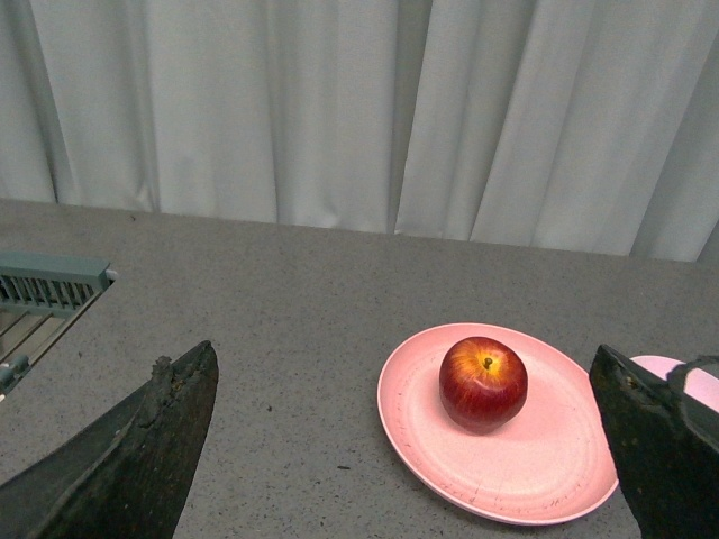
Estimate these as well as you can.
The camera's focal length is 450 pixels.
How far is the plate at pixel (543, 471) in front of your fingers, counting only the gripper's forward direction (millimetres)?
174 mm forward.
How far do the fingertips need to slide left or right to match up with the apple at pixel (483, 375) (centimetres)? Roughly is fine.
10 cm right to line up with the apple at pixel (483, 375).
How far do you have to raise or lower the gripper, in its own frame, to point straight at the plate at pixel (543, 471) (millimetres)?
The up/down offset of the plate at pixel (543, 471) from the tool axis, in the end effector's frame, is 276 mm down.
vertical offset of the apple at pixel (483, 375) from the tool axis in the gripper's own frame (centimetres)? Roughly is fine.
The up/down offset of the apple at pixel (483, 375) from the tool axis, in the gripper frame, is 20 cm down.
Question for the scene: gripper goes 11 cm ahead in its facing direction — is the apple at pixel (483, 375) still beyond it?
Yep.
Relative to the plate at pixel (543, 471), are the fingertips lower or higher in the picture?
In the picture, the fingertips appear higher than the plate at pixel (543, 471).
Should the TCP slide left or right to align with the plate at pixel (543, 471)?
Right for the plate at pixel (543, 471).
